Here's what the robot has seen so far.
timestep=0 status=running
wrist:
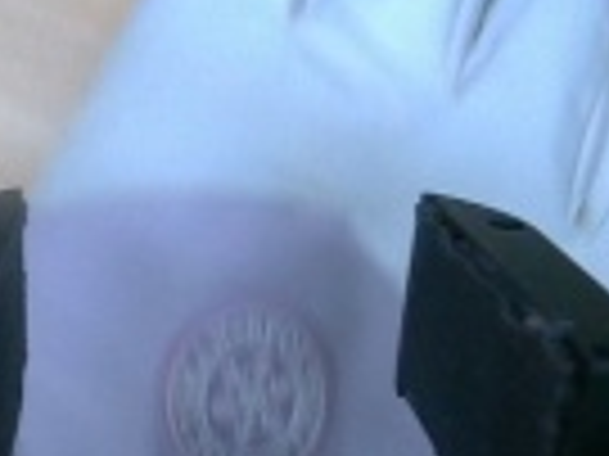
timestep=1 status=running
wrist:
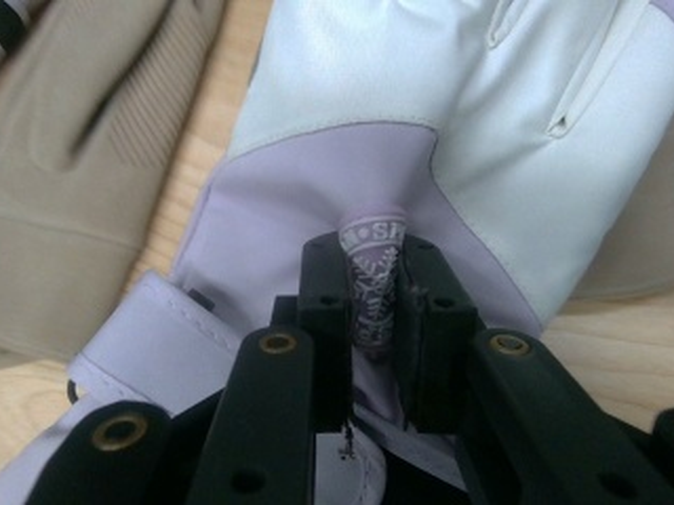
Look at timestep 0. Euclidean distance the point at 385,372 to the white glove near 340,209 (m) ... 0.026
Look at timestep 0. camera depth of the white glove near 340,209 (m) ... 0.157
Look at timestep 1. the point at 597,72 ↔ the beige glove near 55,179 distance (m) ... 0.189
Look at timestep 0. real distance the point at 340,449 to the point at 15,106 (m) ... 0.104
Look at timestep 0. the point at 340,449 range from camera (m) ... 0.153
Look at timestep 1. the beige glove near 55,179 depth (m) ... 0.182
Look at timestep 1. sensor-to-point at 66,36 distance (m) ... 0.205
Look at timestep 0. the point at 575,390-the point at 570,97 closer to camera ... point at 575,390
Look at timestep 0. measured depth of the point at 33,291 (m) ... 0.152
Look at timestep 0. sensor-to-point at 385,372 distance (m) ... 0.157
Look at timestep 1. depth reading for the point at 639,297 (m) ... 0.148
